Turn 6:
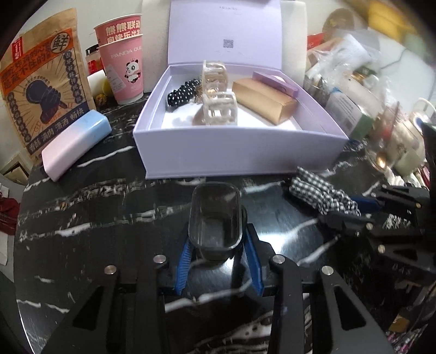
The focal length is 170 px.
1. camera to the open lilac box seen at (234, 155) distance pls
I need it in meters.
0.153 meters.
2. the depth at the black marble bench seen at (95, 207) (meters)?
0.142 meters.
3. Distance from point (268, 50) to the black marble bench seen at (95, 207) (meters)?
0.386 meters.
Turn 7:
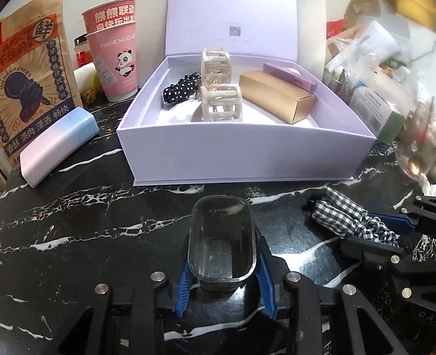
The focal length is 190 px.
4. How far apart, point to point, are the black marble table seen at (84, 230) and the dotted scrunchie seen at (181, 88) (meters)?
0.210 meters.
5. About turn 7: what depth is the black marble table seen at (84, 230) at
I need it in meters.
0.129 meters.
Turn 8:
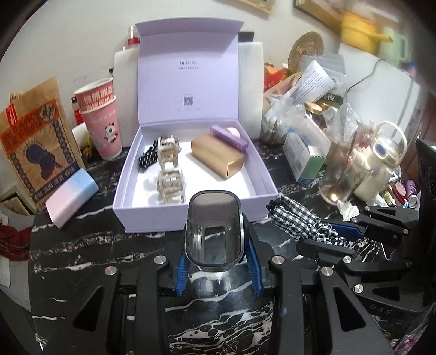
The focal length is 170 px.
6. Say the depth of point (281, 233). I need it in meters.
0.243 meters.
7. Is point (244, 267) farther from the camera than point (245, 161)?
No.
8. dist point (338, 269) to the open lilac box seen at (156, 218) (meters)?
0.208 meters.
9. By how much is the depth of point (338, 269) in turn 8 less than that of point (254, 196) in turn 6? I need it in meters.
0.078 meters.
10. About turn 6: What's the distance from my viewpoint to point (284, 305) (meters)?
0.049 meters.
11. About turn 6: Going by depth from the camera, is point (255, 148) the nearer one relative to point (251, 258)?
No.
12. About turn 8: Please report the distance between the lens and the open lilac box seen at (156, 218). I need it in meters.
0.208 meters.
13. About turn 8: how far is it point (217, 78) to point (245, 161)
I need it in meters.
0.197 meters.
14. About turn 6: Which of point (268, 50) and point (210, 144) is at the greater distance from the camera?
Point (268, 50).
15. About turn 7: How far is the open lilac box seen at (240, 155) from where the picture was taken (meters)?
0.143 meters.
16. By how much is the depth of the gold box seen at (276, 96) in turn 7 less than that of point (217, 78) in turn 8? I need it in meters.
0.095 meters.
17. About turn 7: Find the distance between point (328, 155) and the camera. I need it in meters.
0.147 meters.
